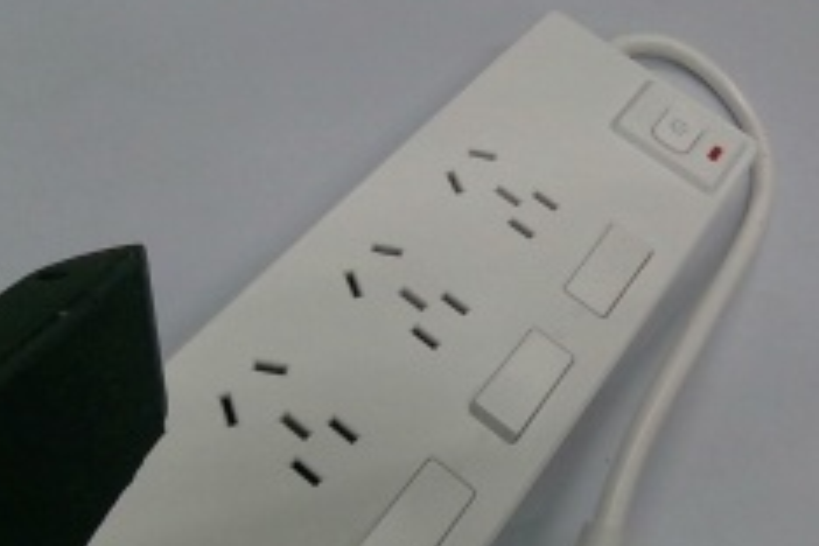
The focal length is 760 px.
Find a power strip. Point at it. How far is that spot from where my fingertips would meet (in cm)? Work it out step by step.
Where the fingertips would meet: pixel (541, 313), depth ~ 11.4 cm
Power strip: pixel (379, 393), depth ~ 18.4 cm
Forward = object depth - fingertip depth = 18.4 - 11.4 = 7.0 cm
Right of the fingertips ~ -3.3 cm
Down from the fingertips ~ 2.4 cm
Straight-line distance = sqrt(forward**2 + right**2 + down**2) = sqrt(7.0**2 + (-3.3)**2 + 2.4**2) = 8.1 cm
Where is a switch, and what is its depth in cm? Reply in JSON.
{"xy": [411, 530], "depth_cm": 16.8}
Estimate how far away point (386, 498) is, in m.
0.172
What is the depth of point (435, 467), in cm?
17.7
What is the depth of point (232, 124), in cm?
24.3
